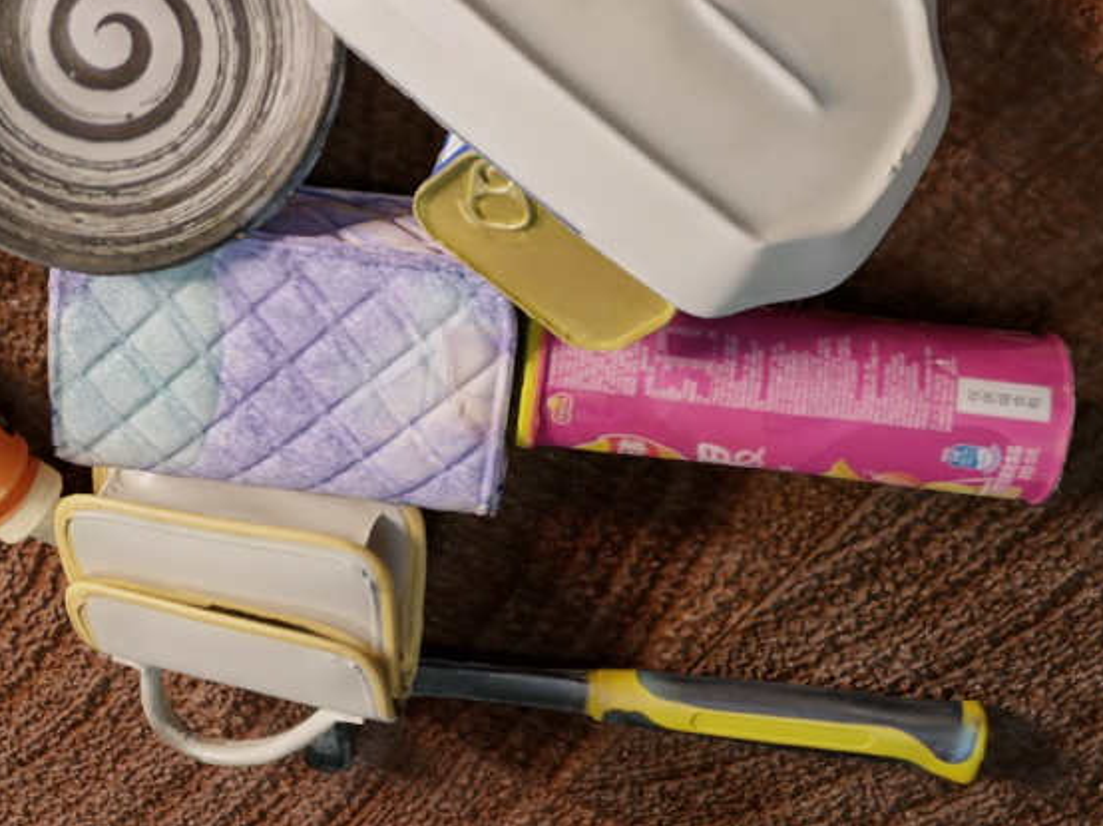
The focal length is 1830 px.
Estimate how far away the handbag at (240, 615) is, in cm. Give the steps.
Edges: (64, 596), (425, 596)
True size across the line of sight ≈ 16.7 cm
Size in the image = 425 - 64 = 361 px
Depth = focal length × true size / size in the image = 1830 × 16.7 / 361 = 84.7 cm
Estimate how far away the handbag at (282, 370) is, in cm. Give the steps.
Edges: (47, 308), (515, 364)
True size across the line of sight ≈ 19.6 cm
Size in the image = √((515 - 47)² + (364 - 308)²) = 471 px
Depth = focal length × true size / size in the image = 1830 × 19.6 / 471 = 76.2 cm
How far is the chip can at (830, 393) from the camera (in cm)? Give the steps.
Edges: (520, 365), (1074, 421)
True size across the line of sight ≈ 22.5 cm
Size in the image = √((1074 - 520)² + (421 - 365)²) = 557 px
Depth = focal length × true size / size in the image = 1830 × 22.5 / 557 = 73.9 cm
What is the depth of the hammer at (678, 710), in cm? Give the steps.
Edges: (418, 662), (986, 749)
True size across the line of sight ≈ 27.5 cm
Size in the image = √((986 - 418)² + (749 - 662)²) = 575 px
Depth = focal length × true size / size in the image = 1830 × 27.5 / 575 = 87.5 cm
